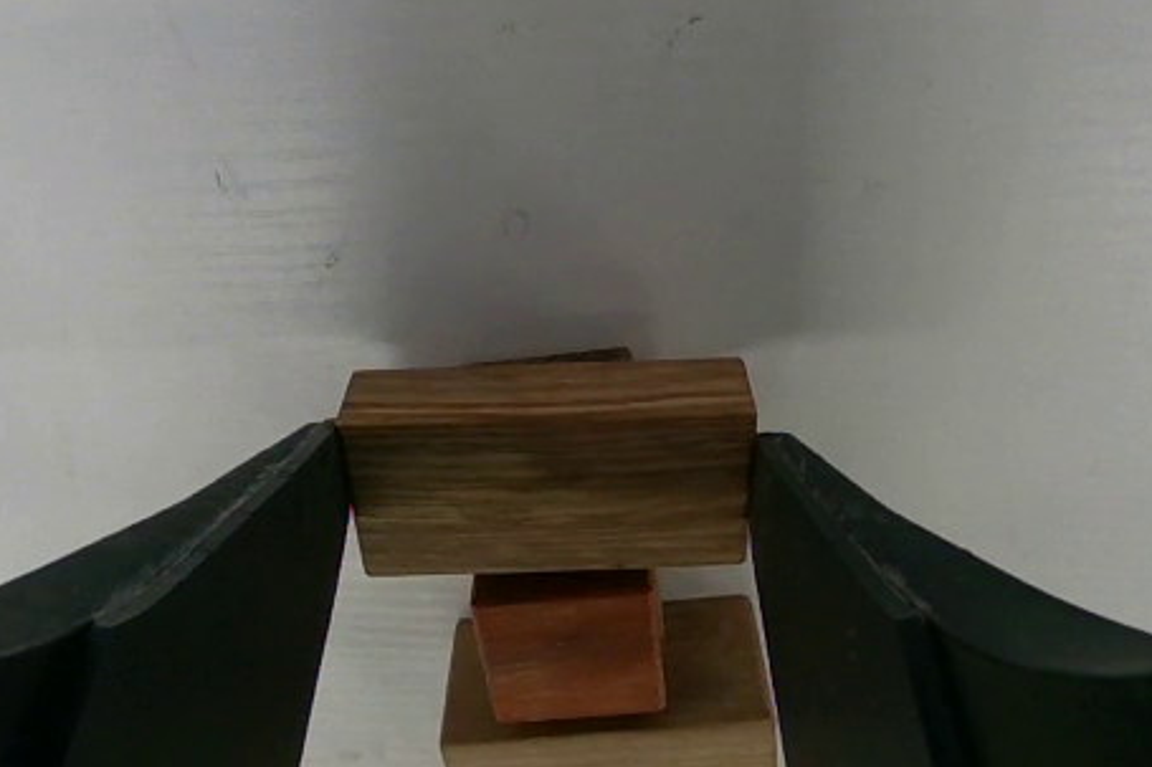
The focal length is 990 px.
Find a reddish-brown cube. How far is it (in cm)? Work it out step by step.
Location: (568, 644)
Endpoints: (478, 650), (660, 642)
Size in the image = √((660 - 478)² + (650 - 642)²) = 182 px
True size ≈ 2.9 cm
Depth = focal length × true size / size in the image = 990 × 2.9 / 182 = 15.8 cm
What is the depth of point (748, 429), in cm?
13.9
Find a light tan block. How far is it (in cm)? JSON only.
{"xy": [611, 758], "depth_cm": 17.5}
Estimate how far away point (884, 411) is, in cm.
17.2
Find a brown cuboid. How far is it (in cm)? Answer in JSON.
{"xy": [548, 467], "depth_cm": 14.1}
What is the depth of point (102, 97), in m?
0.143
